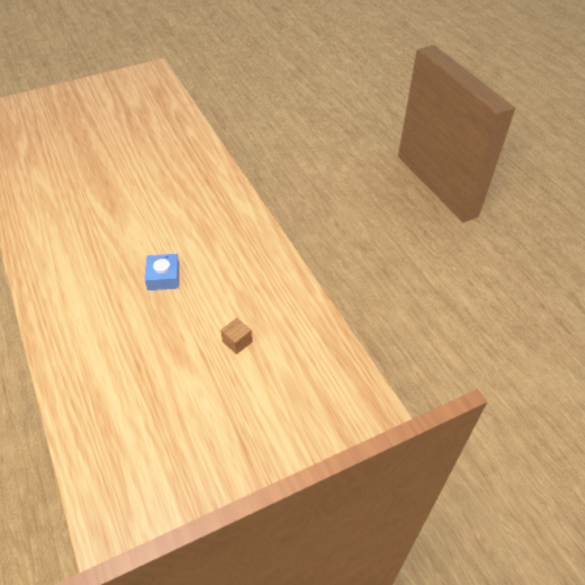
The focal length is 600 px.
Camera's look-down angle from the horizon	50°
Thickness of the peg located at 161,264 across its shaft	28 millimetres
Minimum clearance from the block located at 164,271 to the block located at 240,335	145 millimetres
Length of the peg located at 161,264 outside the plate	8 millimetres
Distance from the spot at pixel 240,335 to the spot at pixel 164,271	201 millimetres
